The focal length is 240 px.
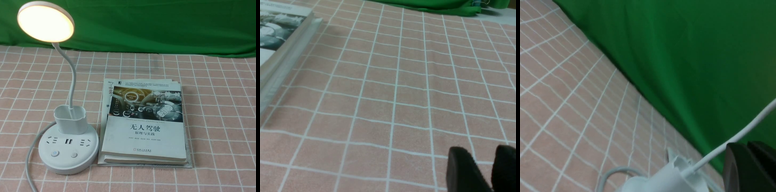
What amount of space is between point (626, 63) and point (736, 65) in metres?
0.296

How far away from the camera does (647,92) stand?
2.267ft

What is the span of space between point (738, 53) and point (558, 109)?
0.470 metres

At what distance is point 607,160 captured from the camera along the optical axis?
376 mm

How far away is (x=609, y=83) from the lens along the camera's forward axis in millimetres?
577

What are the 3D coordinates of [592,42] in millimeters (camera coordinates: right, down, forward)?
(-154, -148, 674)

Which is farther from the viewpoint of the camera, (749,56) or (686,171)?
(749,56)

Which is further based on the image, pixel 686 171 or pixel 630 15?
pixel 630 15

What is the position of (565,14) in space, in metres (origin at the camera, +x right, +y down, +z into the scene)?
(-0.222, -0.223, 0.666)

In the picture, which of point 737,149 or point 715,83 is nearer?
point 737,149

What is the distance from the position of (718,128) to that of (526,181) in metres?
0.575

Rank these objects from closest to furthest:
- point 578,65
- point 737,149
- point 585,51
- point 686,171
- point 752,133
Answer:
point 737,149, point 686,171, point 578,65, point 585,51, point 752,133

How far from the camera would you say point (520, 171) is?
255mm

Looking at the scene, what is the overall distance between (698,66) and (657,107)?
16.6 centimetres

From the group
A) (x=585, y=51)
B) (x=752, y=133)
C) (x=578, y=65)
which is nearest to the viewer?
(x=578, y=65)

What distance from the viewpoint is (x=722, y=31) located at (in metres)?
0.612

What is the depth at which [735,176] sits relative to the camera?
9.7 centimetres

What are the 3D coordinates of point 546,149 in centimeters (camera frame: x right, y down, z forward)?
(-12.6, 6.6, 30.2)

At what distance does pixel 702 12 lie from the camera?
0.602 m

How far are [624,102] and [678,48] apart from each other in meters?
0.212

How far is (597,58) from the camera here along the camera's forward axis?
629mm

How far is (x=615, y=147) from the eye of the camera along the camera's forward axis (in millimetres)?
415

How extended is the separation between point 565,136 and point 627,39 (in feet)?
1.223
